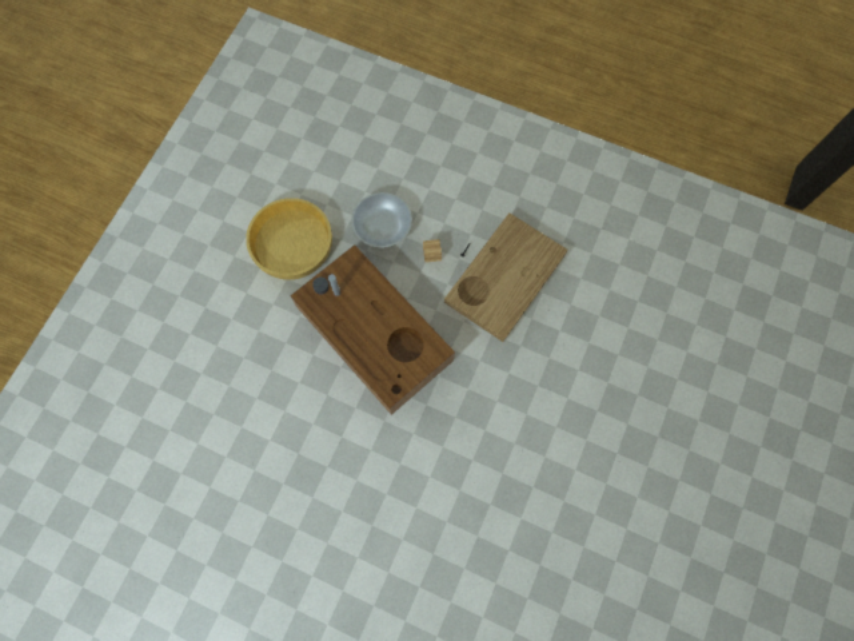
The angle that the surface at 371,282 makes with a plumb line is 90 deg.
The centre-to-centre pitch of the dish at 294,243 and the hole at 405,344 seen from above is 249 millimeters.
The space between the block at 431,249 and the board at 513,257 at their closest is 42 millimeters.
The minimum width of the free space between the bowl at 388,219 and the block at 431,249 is 26 millimeters.
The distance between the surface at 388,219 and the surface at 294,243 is 150 millimeters.
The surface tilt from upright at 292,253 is 90 deg.
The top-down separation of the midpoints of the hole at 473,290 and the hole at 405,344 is 134 millimeters.
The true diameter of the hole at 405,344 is 51 millimeters.
